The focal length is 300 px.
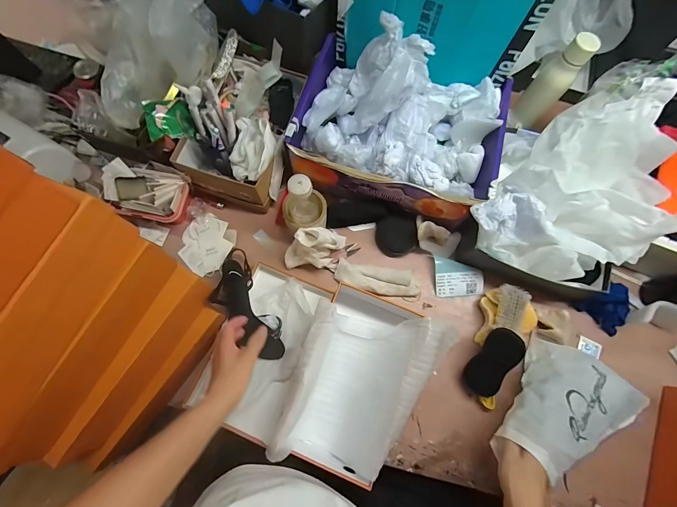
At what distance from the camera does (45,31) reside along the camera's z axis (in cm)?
81.7

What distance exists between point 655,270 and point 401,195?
554mm

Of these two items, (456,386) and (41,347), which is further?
(456,386)

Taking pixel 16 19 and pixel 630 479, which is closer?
pixel 630 479

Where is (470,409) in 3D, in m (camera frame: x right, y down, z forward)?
(0.248, 0.294, 0.574)

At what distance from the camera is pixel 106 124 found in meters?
0.587

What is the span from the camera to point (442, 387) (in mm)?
590

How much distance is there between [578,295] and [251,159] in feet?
2.342

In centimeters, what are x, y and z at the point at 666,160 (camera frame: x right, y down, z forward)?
(61.7, -17.6, 57.3)

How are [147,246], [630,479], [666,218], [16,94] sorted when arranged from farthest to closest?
[16,94] > [630,479] > [666,218] > [147,246]

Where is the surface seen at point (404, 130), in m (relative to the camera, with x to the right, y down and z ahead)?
(0.129, -0.240, 0.593)

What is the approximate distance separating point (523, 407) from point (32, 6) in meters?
1.403

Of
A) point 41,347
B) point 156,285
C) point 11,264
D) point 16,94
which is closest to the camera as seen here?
point 11,264

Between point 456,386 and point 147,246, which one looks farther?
point 456,386

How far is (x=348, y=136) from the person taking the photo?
0.643m

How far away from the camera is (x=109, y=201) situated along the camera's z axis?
2.026ft

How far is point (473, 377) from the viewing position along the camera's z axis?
59.0cm

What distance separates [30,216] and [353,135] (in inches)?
20.85

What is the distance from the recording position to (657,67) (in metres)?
0.511

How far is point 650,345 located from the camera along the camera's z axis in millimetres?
642

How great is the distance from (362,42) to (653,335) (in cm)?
86.8

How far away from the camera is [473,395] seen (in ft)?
1.920

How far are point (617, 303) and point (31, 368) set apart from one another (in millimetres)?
907
